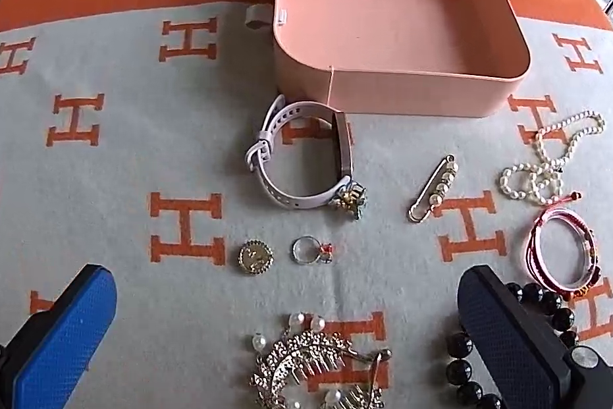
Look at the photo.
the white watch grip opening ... 6.0 cm
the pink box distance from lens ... 30.1 cm
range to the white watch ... 22.9 cm
